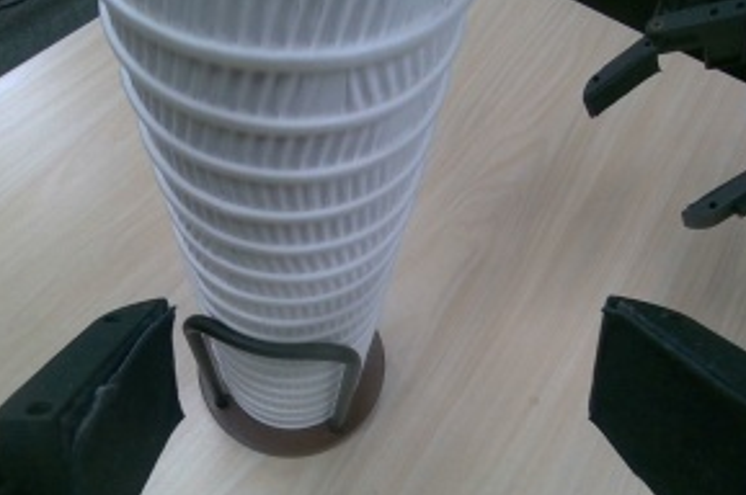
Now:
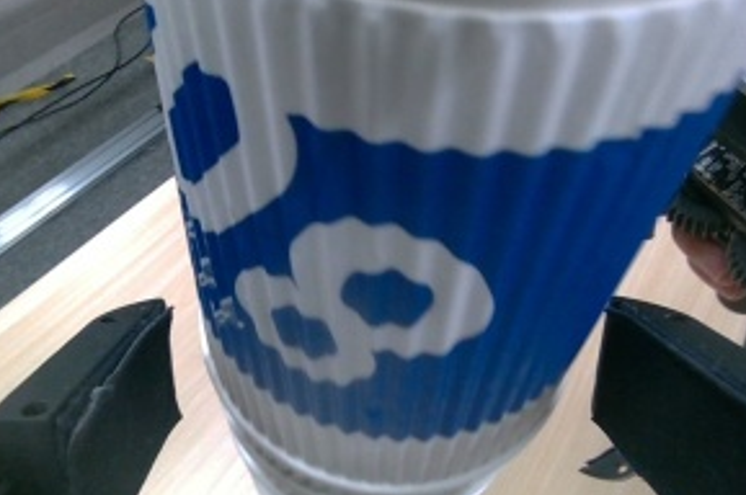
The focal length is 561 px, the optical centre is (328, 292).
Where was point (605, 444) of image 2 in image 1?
[575, 285]
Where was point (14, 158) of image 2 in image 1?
out of view
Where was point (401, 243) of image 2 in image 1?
out of view
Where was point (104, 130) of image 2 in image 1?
[52, 32]
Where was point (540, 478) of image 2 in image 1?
[505, 316]
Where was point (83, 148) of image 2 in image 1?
[29, 50]
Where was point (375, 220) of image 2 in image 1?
out of view
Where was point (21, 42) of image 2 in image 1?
out of view
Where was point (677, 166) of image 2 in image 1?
moved
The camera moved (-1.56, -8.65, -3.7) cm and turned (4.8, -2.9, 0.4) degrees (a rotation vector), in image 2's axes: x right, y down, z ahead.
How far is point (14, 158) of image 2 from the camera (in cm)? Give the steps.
Same point in image 1: out of view, so can't triangulate
Depth by eye ≈ 139.8 cm
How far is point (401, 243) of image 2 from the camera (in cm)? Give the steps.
Same point in image 1: out of view, so can't triangulate
Depth by eye ≈ 5.1 cm
